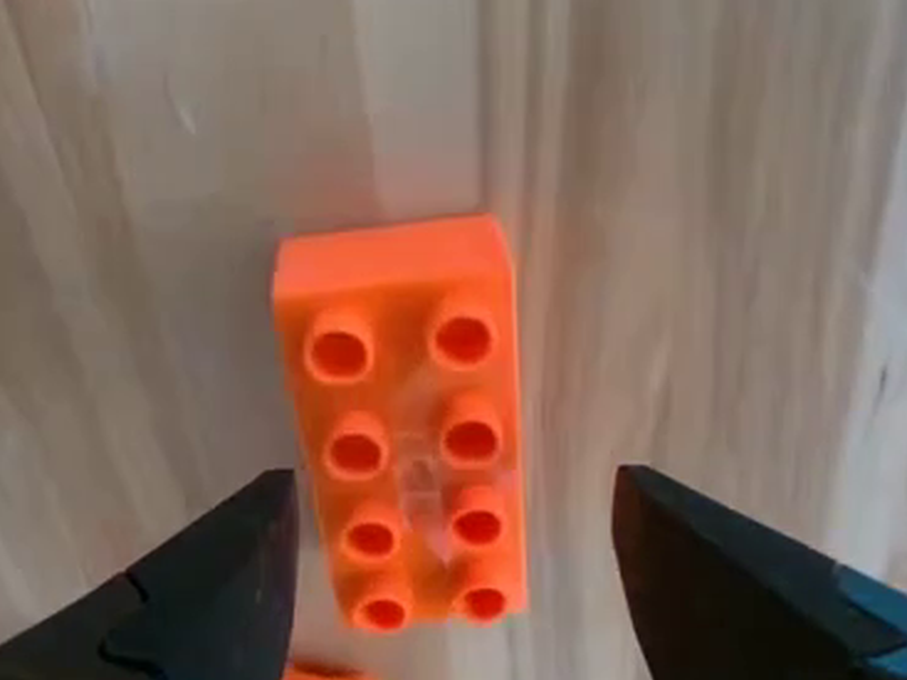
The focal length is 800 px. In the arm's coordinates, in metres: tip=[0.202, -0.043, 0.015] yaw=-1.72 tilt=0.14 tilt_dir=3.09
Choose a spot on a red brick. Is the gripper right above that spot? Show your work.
Red brick: at (406, 421)
Going straight down, the gripper lands at: (456, 471)
Offset right in the picture ≈ -0.007 m
Offset up in the picture ≈ 0.008 m
Picture right, in the arm's axes = (cos(yaw), sin(yaw)) = (cos(-1.72), sin(-1.72)) = (-0.149, -0.989)
Picture up, in the arm's axes = (-sin(yaw), cos(yaw)) = (0.989, -0.149)
Move = offset right × picture right + offset up × picture up = -0.007 × (-0.149, -0.989) + 0.008 × (0.989, -0.149) = (0.009, 0.006) m
Target = tip + move = (0.202, -0.043) + (0.009, 0.006) = (0.211, -0.037) m
Length of the move = √(0.009² + 0.006²) = 0.011 m
Lined up (within 0.02 m)? 0.011 < 0.02, so yes
